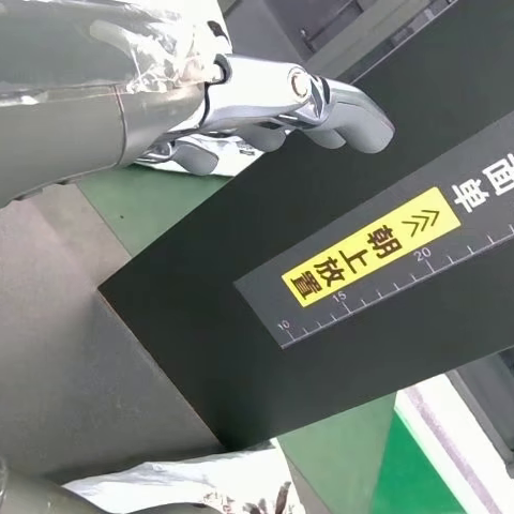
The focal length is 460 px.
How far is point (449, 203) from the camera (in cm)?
18.4
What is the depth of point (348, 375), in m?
0.230
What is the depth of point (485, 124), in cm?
17.0
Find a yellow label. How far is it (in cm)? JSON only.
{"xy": [420, 220], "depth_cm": 19.0}
